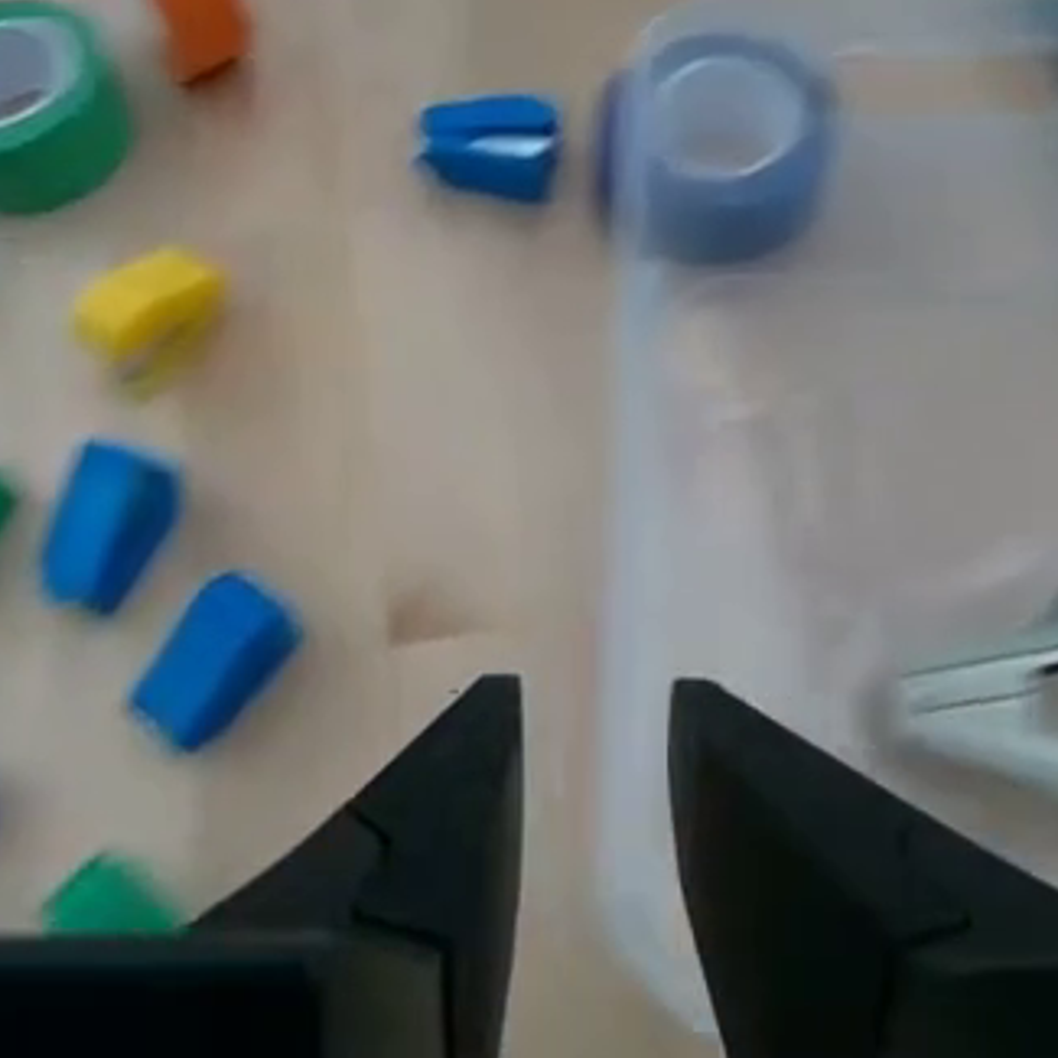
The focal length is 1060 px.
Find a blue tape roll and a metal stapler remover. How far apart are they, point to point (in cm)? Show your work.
Blue tape roll: pixel (730, 209), depth ~ 27.0 cm
Metal stapler remover: pixel (971, 717), depth ~ 21.5 cm
Gap across the image ~ 12.7 cm
Depth gap = 27.0 - 21.5 = 5.5 cm
Distance = sqrt(gap across the image**2 + depth gap**2) = sqrt(12.7**2 + 5.5**2) = 13.8 cm
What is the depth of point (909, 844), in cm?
6.9
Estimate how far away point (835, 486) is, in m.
0.256
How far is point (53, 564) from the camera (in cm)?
24.1
